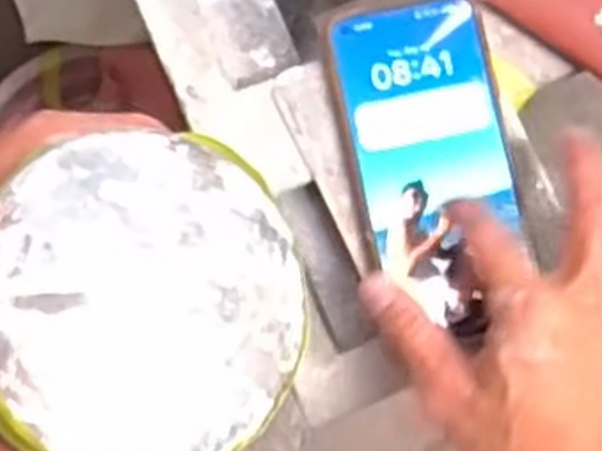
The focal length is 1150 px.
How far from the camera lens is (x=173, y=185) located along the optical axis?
0.877 feet

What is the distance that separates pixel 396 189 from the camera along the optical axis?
0.54 metres

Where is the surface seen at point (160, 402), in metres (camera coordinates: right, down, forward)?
(-0.031, 0.039, 0.256)

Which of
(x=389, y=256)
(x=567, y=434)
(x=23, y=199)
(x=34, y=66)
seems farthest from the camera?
(x=34, y=66)

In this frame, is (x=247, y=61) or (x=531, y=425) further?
(x=247, y=61)

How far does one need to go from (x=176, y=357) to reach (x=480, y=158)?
0.31m

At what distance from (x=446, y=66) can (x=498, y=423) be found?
0.567ft

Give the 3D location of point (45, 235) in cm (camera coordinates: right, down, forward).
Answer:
(-5.6, 0.2, 25.4)

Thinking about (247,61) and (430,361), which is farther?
(247,61)

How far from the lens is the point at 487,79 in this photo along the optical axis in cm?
54.0

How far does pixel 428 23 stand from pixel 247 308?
30.3 cm

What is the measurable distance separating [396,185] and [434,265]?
0.133ft

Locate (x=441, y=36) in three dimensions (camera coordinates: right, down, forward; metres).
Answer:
(0.066, -0.089, 0.539)

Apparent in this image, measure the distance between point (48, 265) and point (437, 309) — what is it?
302 mm

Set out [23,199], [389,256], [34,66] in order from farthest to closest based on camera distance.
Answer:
[34,66] > [389,256] > [23,199]

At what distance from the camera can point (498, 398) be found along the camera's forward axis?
455 millimetres

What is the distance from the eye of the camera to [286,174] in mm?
543

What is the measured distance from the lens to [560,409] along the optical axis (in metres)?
0.45

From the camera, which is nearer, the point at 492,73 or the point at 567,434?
the point at 567,434

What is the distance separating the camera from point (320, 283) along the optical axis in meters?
0.57

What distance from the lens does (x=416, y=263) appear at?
53.7 cm

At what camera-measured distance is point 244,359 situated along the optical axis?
26.6 centimetres

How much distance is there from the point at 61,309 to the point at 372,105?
306 millimetres
